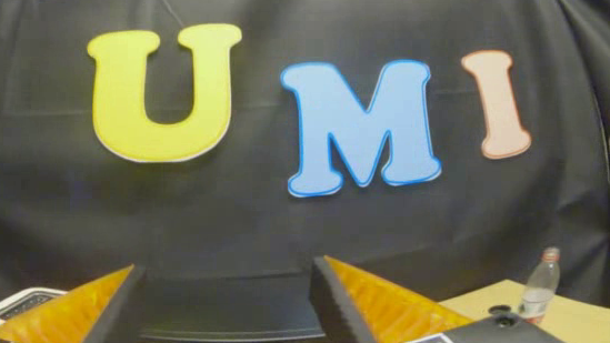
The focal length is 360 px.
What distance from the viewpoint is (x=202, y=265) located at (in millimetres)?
693

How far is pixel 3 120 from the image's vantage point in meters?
0.58

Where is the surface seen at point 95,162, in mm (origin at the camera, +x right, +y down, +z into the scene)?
(-429, -7, 645)

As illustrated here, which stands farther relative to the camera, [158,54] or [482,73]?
[482,73]

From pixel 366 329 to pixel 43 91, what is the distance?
828mm

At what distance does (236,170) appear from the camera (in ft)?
2.35

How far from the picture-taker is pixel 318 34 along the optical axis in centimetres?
76.8

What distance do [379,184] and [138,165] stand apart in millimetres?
511

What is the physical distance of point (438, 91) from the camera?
816 millimetres

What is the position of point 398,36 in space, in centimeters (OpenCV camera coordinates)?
(24.9, -36.4, 81.1)

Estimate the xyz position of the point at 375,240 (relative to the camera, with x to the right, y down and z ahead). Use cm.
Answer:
(15.7, 17.2, 76.1)

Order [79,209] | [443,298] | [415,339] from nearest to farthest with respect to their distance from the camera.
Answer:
[415,339] < [79,209] < [443,298]

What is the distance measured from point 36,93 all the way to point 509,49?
4.171 feet

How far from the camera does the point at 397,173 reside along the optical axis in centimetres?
77.8

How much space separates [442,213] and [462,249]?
0.13m

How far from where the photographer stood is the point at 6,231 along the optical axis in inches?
23.23

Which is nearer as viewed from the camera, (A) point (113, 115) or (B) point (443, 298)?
(A) point (113, 115)

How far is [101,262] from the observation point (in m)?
0.65

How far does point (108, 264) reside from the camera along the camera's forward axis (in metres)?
0.65

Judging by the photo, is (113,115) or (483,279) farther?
(483,279)

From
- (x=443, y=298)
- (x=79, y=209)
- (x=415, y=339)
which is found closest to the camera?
(x=415, y=339)

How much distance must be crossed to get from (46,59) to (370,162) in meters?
0.80

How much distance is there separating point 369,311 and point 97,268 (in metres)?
0.72
